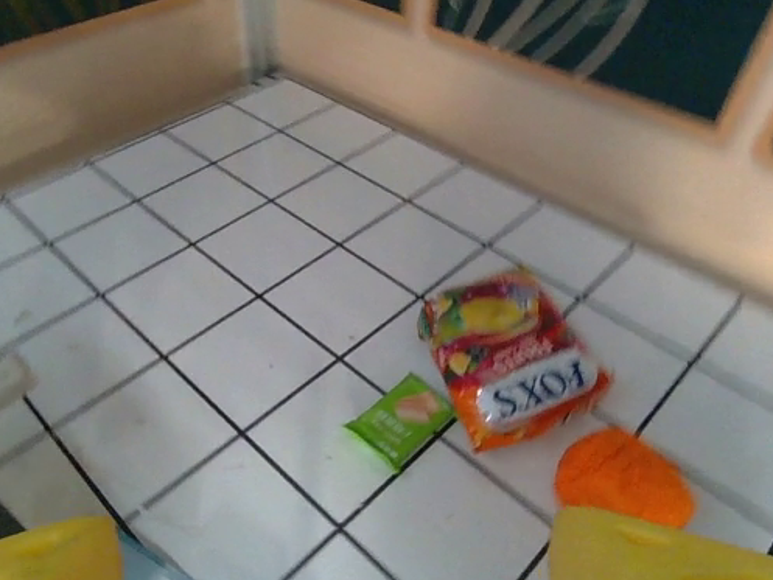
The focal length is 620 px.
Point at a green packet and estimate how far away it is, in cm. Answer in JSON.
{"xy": [405, 419], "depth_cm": 43.1}
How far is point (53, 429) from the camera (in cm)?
44.6
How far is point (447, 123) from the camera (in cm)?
71.4
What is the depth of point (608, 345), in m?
0.495
